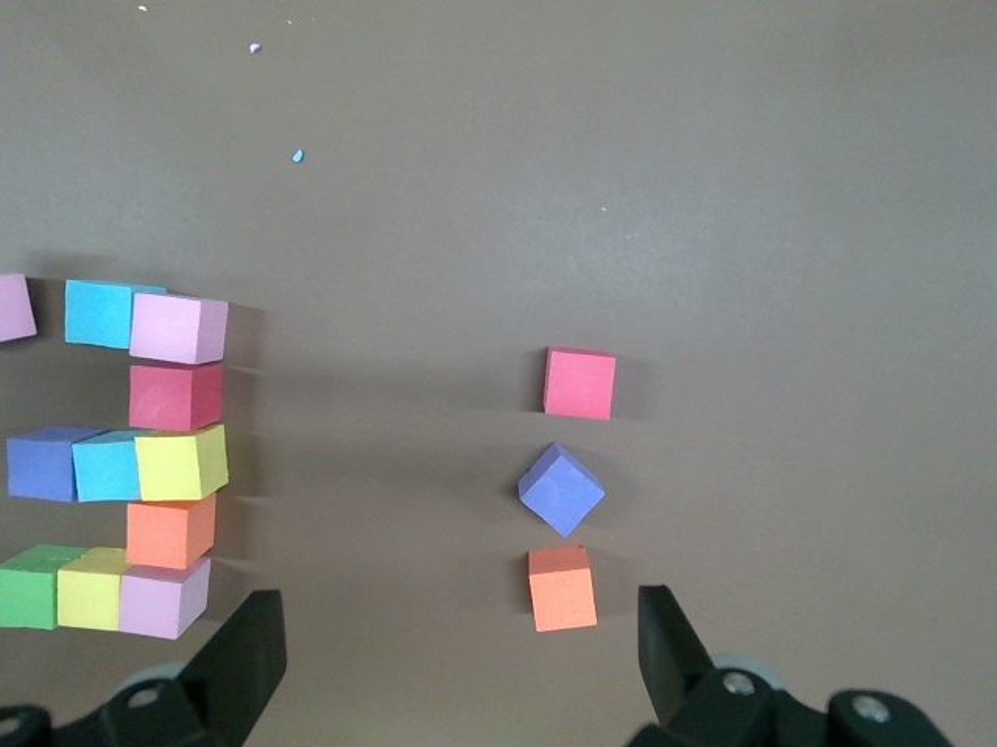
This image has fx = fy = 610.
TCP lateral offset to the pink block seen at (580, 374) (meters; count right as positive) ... +0.09
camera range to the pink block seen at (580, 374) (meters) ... 0.55
